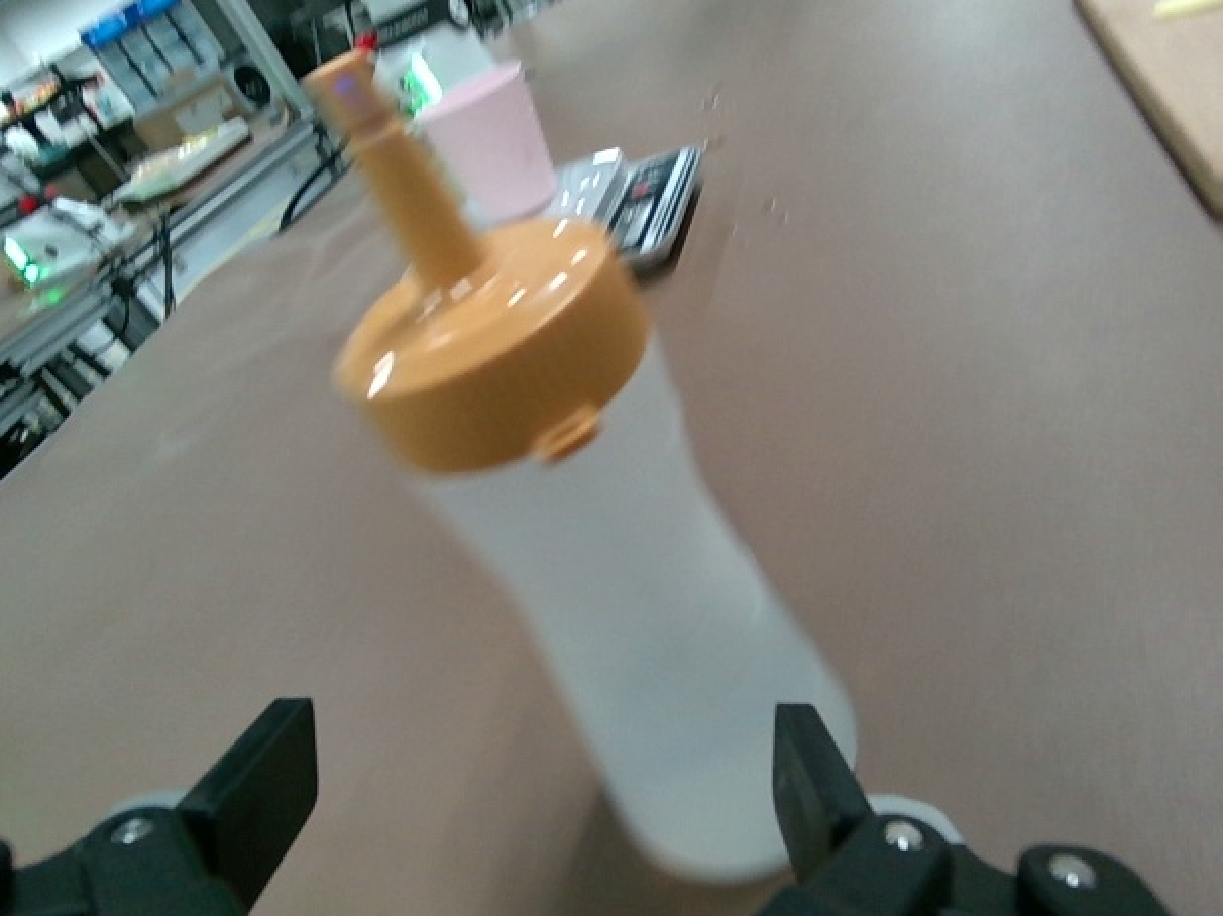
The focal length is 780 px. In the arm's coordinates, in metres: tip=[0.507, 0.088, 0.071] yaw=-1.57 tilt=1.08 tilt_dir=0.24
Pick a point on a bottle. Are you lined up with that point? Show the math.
Bottle: pixel (505, 370)
Where the gripper would land if lowered vertically: (668, 852)
Gap right in the picture: about 0.027 m, after correcting for the viewing angle (in raw pixels, the point is left of the landing spot)
Gap up in the picture: about 0.014 m
Picture right, in the arm's axes = (cos(yaw), sin(yaw)) = (cos(-1.57), sin(-1.57)) = (0.001, -1.000)
Picture up, in the arm's axes = (-sin(yaw), cos(yaw)) = (1.000, 0.001)
Move = gap right * picture right + gap up * picture up = 0.027 * (0.001, -1.000) + 0.014 * (1.000, 0.001) = (0.014, -0.027) m
Target = tip + move = (0.507, 0.088) + (0.014, -0.027) = (0.521, 0.061) m
Length of the move = sqrt(0.014^2 + (-0.027)^2) = 0.030 m
Lined up (within 0.02 m)? 0.030 >= 0.02, so no
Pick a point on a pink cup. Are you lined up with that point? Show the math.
Pink cup: pixel (483, 128)
Where the gripper would land if lowered vertically: (668, 852)
Gap right in the picture: about -0.051 m
Gap up in the picture: about 0.408 m
Picture right, in the arm's axes = (cos(yaw), sin(yaw)) = (cos(-1.57), sin(-1.57)) = (0.001, -1.000)
Picture up, in the arm's axes = (-sin(yaw), cos(yaw)) = (1.000, 0.001)
Move = gap right * picture right + gap up * picture up = -0.051 * (0.001, -1.000) + 0.408 * (1.000, 0.001) = (0.408, 0.051) m
Target = tip + move = (0.507, 0.088) + (0.408, 0.051) = (0.915, 0.139) m
Length of the move = sqrt(0.408^2 + 0.051^2) = 0.411 m
Lined up (within 0.02 m)? 0.411 >= 0.02, so no
